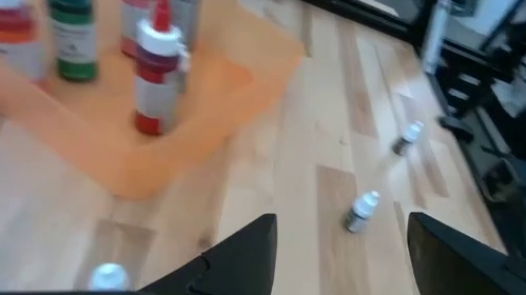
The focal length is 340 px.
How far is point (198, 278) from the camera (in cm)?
6.5
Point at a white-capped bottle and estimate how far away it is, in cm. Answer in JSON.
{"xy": [409, 137], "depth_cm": 42.8}
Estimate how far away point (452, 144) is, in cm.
51.9
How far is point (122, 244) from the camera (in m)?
0.240
